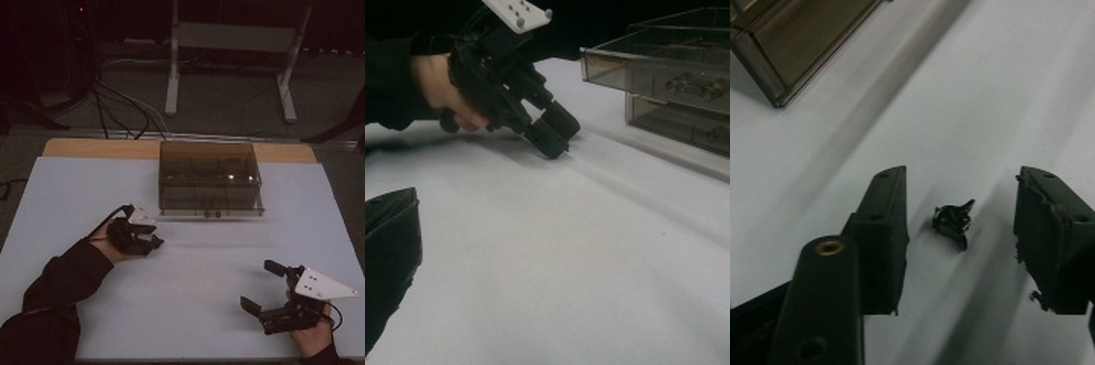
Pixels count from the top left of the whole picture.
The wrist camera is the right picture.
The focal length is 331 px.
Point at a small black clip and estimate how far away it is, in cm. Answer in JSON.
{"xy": [955, 224], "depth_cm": 10.8}
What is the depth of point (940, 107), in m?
0.135
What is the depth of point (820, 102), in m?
0.139
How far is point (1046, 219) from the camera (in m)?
0.077
